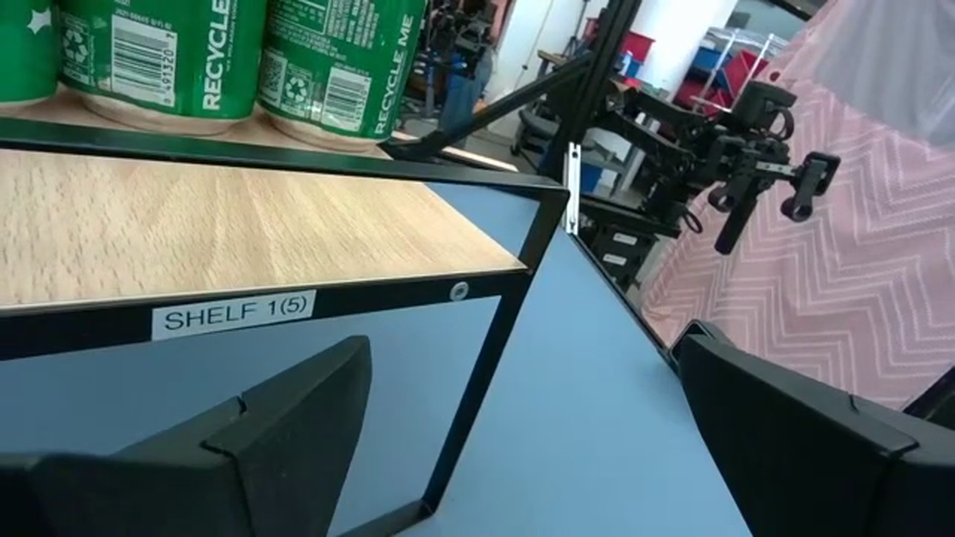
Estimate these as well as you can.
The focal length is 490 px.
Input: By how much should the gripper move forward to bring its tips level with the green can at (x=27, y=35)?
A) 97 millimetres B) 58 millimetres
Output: B
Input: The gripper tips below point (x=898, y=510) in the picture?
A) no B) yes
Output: A
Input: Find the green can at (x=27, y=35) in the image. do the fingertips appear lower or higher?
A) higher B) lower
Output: B
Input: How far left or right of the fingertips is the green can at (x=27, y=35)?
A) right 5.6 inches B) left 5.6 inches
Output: B
